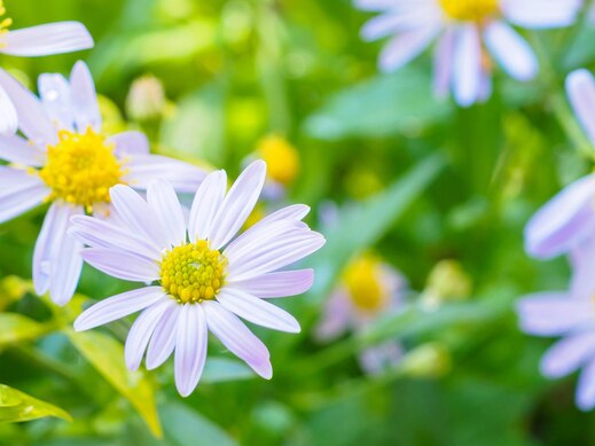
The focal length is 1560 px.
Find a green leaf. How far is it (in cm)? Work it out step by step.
Location: (380, 108)
Edge pixels: (304, 125), (447, 102)
Apparent span = sqrt((447 - 304)^2 + (125 - 102)^2) = 145 px
Actual span ≈ 2.8 cm
Depth = focal length * actual span / apparent span = 1560 * 2.8 / 145 = 30.1 cm
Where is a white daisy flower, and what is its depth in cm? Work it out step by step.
Location: (197, 272)
Edge pixels: (76, 320), (323, 242)
Apparent span = sqrt((323 - 76)^2 + (320 - 242)^2) = 259 px
Actual span ≈ 3.1 cm
Depth = focal length * actual span / apparent span = 1560 * 3.1 / 259 = 18.7 cm
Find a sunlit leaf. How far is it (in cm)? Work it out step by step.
Location: (118, 373)
Edge pixels: (69, 329), (161, 435)
Apparent span = sqrt((161 - 69)^2 + (435 - 329)^2) = 140 px
Actual span ≈ 1.8 cm
Depth = focal length * actual span / apparent span = 1560 * 1.8 / 140 = 20.1 cm
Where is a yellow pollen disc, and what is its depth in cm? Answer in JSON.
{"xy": [81, 169], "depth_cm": 20.0}
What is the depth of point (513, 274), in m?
0.30
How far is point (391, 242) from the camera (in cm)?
32.4
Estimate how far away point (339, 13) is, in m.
0.35
